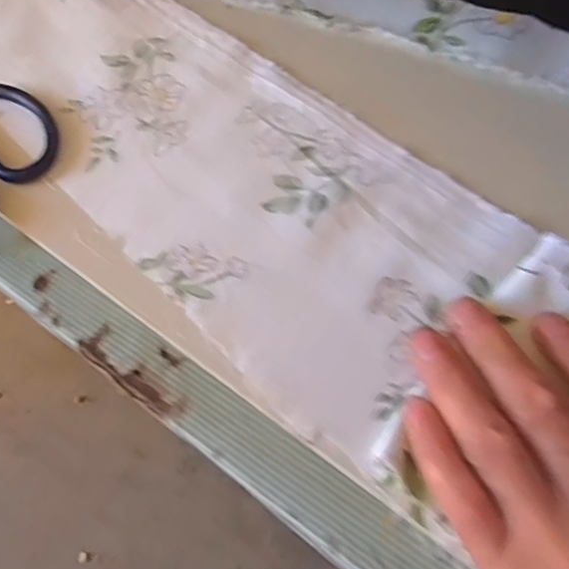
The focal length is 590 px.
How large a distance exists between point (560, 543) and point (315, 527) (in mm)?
88

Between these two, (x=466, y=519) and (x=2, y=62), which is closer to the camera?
(x=466, y=519)

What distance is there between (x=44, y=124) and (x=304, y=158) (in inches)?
6.04

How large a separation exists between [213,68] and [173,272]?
135 millimetres

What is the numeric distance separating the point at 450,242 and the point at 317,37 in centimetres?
15.4

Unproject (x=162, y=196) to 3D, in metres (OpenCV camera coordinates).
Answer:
(-0.066, -0.048, 0.311)

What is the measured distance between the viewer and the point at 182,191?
31.2 cm

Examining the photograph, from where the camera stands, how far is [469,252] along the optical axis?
0.30m

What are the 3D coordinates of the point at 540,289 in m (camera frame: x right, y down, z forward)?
(0.110, 0.000, 0.283)

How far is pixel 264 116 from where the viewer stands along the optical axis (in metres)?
0.33

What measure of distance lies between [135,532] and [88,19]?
71.8cm

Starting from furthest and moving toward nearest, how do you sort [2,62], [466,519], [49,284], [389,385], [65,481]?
[65,481]
[2,62]
[49,284]
[389,385]
[466,519]

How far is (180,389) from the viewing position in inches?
11.12

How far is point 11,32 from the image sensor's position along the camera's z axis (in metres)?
0.36

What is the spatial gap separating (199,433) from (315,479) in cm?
5.3

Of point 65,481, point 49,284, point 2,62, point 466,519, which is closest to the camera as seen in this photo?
point 466,519

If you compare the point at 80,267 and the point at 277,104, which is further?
the point at 277,104

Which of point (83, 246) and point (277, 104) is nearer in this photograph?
point (83, 246)

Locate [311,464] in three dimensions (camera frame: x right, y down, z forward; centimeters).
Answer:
(1.0, 7.6, 27.2)

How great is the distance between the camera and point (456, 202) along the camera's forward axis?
12.11 inches

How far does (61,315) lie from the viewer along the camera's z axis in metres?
0.30

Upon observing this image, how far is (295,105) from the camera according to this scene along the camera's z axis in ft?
1.09

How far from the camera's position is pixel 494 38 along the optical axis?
13.55 inches
